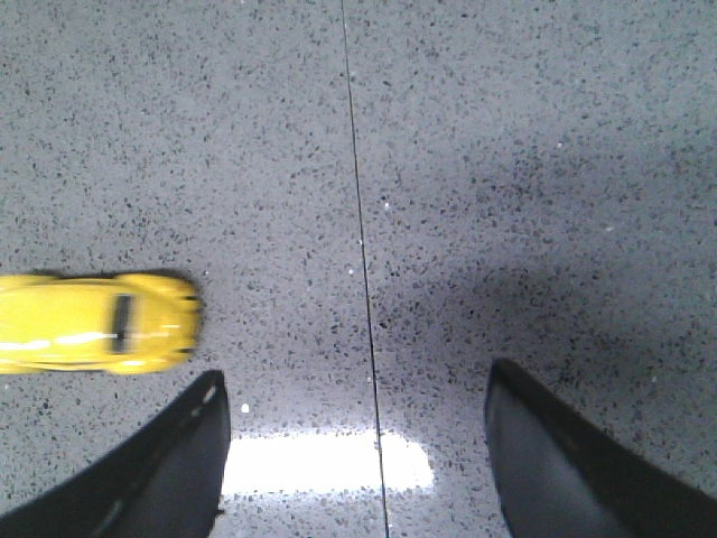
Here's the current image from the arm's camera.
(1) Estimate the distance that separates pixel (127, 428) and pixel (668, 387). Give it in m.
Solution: ~0.248 metres
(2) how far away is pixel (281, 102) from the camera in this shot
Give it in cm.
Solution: It's 28.3 centimetres away.
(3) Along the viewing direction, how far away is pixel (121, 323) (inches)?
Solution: 9.9 inches from the camera.
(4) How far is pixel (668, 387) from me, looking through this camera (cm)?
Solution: Somewhere near 23.5 centimetres.
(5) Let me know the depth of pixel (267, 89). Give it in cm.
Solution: About 28.6 centimetres from the camera.
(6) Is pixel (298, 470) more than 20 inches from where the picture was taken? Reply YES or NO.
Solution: NO
